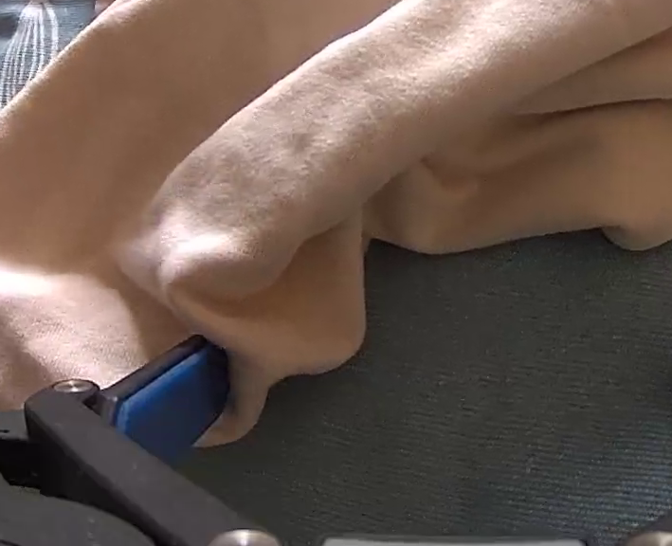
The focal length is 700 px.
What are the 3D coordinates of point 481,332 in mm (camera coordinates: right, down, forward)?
(35, 15, 168)

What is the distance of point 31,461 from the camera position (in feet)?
0.285

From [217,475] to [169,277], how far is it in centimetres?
6.7

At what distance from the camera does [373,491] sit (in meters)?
0.163

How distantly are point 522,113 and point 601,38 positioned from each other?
27mm

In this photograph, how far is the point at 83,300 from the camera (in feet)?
0.545

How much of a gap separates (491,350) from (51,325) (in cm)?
10.6

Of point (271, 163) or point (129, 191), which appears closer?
point (271, 163)

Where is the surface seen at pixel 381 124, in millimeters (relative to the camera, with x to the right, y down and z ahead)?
(9, -30, 140)

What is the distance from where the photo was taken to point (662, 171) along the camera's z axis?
0.152 metres

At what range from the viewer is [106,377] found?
0.153 m

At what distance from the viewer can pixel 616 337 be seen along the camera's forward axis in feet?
0.506

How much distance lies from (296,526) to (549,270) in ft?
0.292

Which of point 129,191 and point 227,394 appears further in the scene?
point 129,191

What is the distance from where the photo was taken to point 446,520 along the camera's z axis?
153 millimetres

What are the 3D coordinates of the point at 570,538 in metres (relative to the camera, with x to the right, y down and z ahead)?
(0.049, 0.060, 0.141)

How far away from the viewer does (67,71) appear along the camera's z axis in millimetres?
171

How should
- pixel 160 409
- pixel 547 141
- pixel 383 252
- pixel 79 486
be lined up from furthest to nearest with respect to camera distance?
pixel 383 252
pixel 547 141
pixel 160 409
pixel 79 486

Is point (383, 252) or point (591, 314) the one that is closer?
point (591, 314)

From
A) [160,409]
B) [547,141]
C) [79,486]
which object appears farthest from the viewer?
[547,141]

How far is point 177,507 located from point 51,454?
2.3 cm

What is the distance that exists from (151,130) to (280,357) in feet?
0.238

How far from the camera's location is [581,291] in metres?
0.162
